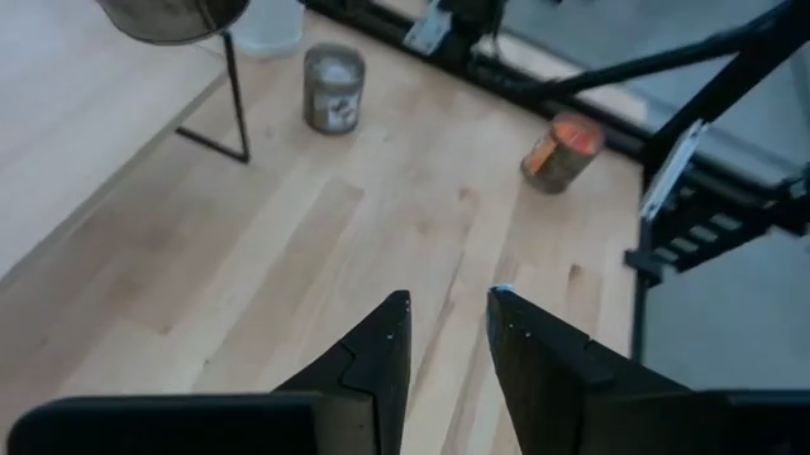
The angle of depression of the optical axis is 57 deg.
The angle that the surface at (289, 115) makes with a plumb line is 90 deg.
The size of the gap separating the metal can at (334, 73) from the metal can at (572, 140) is 23.8 cm.
